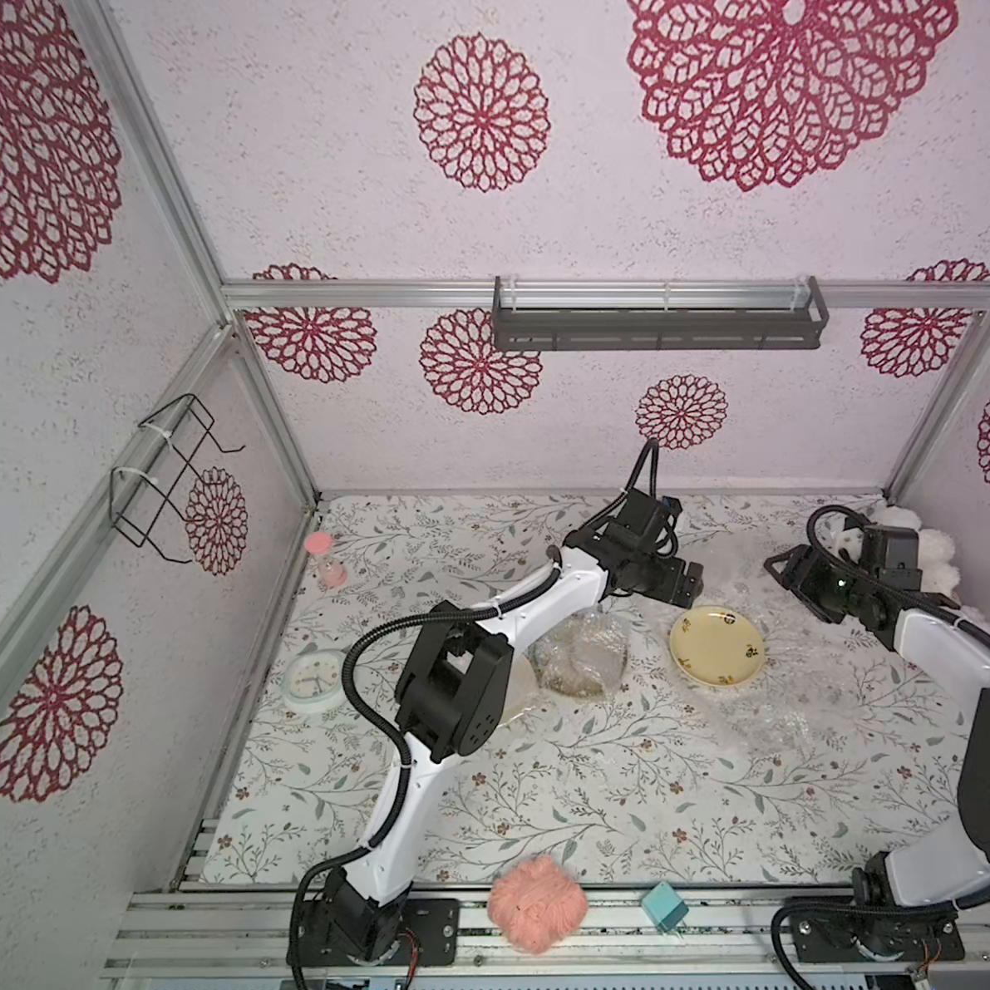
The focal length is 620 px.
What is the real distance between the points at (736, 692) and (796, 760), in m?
0.129
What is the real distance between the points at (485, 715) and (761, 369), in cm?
79.8
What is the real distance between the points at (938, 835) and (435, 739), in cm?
48.4
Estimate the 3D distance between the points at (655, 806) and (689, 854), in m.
0.074
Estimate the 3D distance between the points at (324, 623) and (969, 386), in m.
1.169
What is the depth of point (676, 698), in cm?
96.0
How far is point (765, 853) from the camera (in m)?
0.817
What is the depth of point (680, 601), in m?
0.874
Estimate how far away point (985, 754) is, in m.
0.484
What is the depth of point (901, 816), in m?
0.845
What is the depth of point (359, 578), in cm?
111.1
